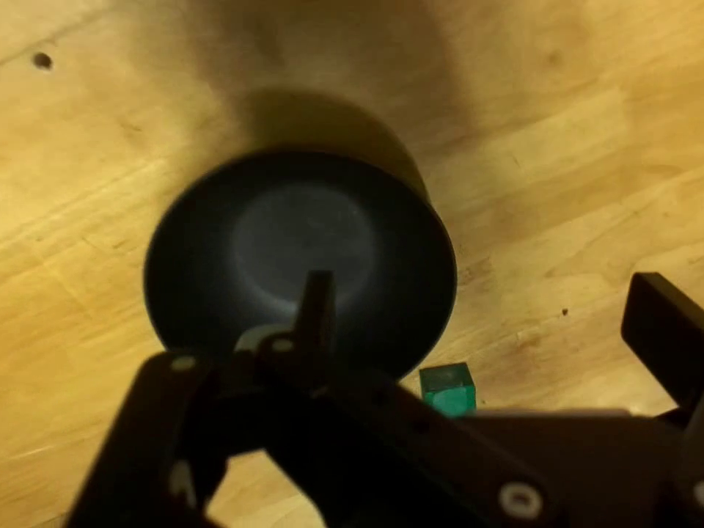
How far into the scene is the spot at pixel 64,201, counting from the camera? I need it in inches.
13.6
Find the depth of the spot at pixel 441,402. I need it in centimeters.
41.5
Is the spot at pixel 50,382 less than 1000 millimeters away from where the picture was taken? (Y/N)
Y.
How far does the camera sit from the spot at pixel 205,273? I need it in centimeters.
35.0
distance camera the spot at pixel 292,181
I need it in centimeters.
34.2
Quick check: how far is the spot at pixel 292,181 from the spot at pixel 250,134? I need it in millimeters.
37
